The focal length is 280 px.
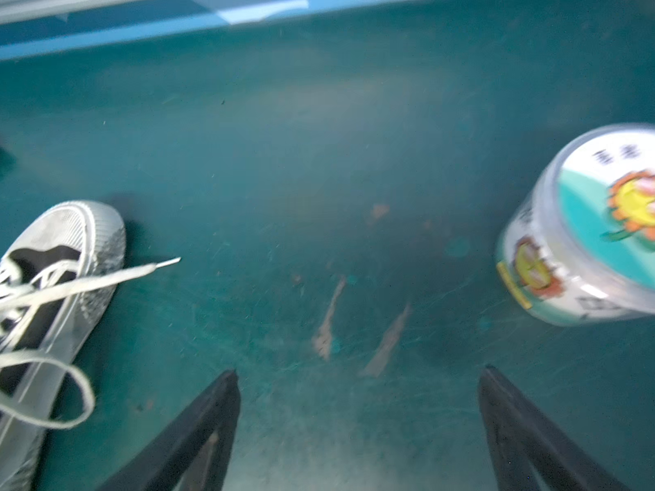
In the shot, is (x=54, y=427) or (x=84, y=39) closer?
(x=54, y=427)

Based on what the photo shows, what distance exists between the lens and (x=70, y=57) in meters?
0.419

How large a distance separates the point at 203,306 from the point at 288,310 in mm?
72

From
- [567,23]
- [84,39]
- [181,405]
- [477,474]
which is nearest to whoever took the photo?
[477,474]

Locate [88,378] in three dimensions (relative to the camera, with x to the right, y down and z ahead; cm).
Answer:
(-18.1, 9.4, 23.8)

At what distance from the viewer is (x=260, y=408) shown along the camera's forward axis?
200mm

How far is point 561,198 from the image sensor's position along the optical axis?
117 mm

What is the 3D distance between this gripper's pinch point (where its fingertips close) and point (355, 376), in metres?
0.102

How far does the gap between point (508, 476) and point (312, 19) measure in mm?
421

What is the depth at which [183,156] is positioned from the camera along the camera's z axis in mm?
299

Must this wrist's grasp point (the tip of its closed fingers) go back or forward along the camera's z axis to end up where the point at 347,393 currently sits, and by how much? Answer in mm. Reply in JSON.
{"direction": "forward", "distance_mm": 92}

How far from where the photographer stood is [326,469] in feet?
0.589

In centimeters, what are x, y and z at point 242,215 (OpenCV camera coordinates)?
(-7.5, -2.7, 25.7)

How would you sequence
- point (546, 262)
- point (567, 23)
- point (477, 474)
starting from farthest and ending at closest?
point (567, 23), point (477, 474), point (546, 262)

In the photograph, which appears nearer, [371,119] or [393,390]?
[393,390]

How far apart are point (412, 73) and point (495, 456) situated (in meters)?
0.296

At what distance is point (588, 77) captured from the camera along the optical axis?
0.221 meters

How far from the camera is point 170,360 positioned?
0.227 metres

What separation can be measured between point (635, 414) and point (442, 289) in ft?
0.395

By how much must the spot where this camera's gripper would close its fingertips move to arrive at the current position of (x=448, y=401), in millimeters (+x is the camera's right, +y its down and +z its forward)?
(69, 48, 76)

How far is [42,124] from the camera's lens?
37.2 centimetres

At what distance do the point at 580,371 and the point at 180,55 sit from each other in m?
0.503

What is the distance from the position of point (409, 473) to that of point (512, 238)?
0.146m

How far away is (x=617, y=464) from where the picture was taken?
14.5cm

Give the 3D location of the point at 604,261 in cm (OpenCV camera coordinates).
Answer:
(11.5, 0.6, 10.5)

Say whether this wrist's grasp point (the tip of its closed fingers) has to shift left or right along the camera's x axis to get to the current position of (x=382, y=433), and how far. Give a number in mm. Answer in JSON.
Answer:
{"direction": "right", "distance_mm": 27}
